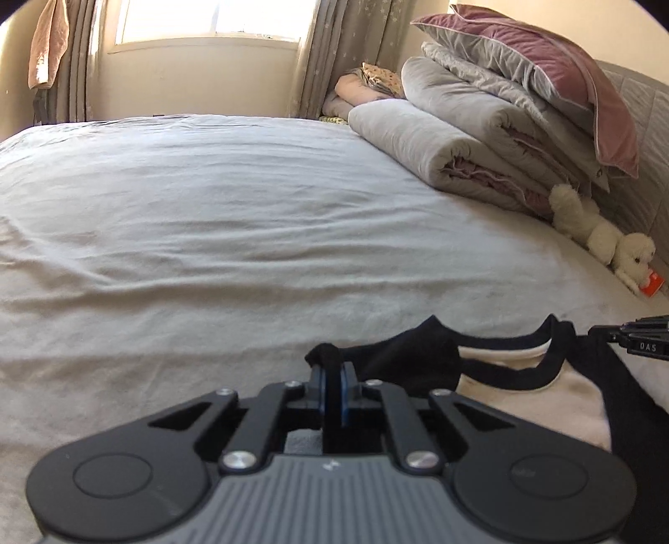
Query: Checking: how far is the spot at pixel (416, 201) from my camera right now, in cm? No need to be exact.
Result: 48 centimetres
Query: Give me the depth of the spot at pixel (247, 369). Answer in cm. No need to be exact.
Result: 17 centimetres
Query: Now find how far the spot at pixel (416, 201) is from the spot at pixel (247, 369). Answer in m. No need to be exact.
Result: 0.41 metres
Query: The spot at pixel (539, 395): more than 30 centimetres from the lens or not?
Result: no
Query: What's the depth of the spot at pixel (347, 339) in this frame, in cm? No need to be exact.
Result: 20 centimetres
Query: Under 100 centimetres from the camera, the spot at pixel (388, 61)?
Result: no
